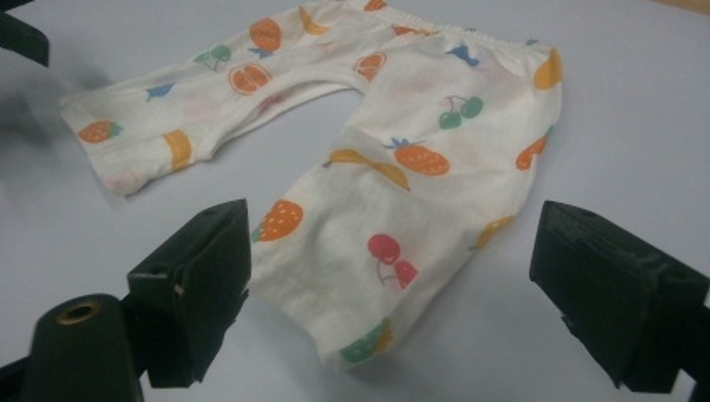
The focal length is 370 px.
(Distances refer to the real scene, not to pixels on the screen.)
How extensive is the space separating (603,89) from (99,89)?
0.383 metres

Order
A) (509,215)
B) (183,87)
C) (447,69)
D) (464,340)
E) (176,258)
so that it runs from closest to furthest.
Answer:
(176,258), (464,340), (509,215), (447,69), (183,87)

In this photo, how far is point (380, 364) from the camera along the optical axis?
0.524ft

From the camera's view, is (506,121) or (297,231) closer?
(297,231)

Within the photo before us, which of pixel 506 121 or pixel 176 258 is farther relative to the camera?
pixel 506 121

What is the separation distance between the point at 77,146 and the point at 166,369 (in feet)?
0.867

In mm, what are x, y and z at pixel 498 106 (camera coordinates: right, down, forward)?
(97, -63, 244)

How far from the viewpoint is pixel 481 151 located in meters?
0.223

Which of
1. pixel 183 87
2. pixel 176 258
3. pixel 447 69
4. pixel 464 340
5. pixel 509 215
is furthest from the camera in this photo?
pixel 183 87

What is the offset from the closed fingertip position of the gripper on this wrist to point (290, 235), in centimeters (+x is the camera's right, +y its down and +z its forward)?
(-3.7, 0.9, 5.0)

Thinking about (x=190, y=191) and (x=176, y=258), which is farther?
(x=190, y=191)

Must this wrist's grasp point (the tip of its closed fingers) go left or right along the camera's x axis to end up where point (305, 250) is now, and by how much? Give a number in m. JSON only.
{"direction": "left", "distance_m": 0.031}

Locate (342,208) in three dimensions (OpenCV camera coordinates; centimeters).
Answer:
(-0.6, 0.4, 17.4)

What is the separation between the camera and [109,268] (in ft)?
0.657

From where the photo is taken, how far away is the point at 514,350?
158 mm

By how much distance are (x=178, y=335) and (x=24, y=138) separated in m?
0.309

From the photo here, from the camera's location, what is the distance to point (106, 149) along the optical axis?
25.3cm

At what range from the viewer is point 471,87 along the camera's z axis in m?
0.249

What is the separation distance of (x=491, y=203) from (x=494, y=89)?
94 mm

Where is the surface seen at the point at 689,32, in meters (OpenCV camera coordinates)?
(0.253, -0.127, 0.274)

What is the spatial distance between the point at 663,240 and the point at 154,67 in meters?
0.374

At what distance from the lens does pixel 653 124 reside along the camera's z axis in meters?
0.224

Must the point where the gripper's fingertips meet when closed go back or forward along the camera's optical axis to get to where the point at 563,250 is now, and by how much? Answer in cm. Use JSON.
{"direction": "back", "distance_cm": 3.2}

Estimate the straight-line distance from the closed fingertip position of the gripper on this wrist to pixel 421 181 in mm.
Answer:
106

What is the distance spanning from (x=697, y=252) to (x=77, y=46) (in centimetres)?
49.1

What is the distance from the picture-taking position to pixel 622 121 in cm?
22.8

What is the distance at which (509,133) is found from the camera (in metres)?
0.230
